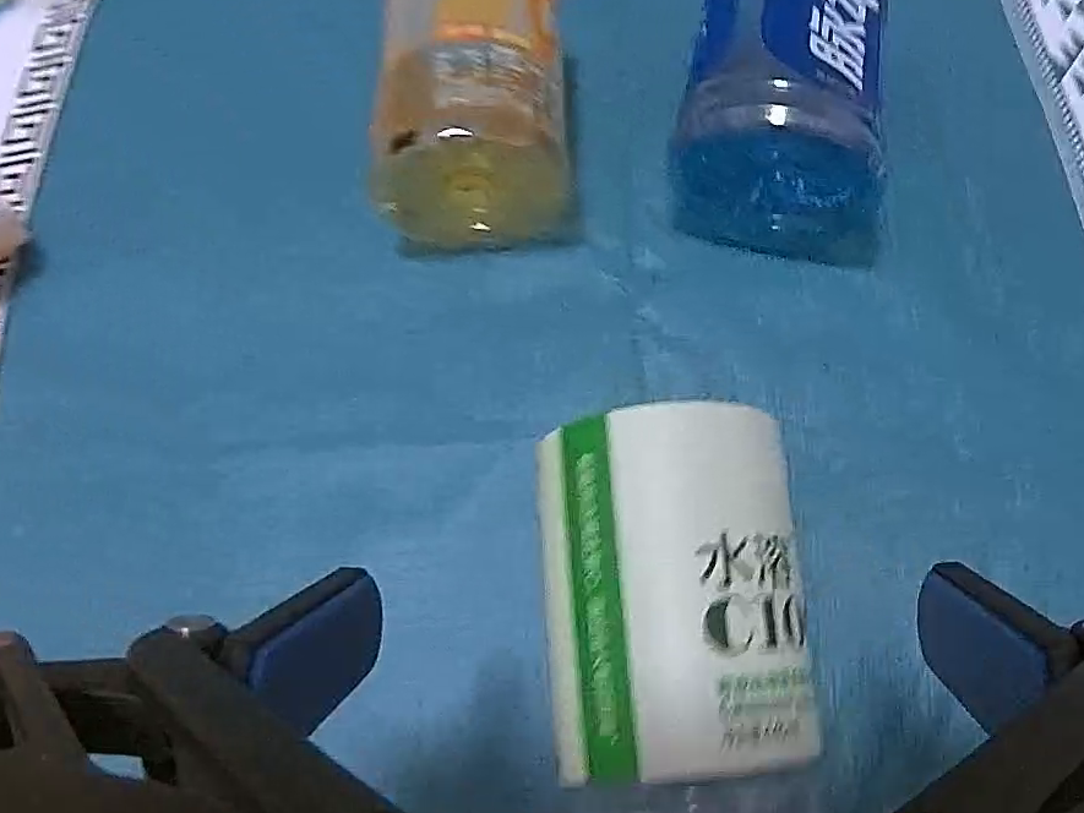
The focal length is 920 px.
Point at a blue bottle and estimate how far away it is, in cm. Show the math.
Position in the image: (775, 153)
Edges: (689, 81), (880, 105)
Size in pixels = sqrt((880 - 689)^2 + (105 - 81)^2) = 193 px
Actual size: about 5.5 cm
Depth = focal length * actual size / size in pixels = 920 * 5.5 / 193 = 26.2 cm
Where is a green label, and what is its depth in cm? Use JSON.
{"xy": [611, 734], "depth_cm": 18.3}
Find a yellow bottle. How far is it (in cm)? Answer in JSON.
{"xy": [469, 126], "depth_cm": 23.6}
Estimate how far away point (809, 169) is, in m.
0.252
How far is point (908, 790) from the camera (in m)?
0.231
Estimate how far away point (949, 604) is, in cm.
13.1
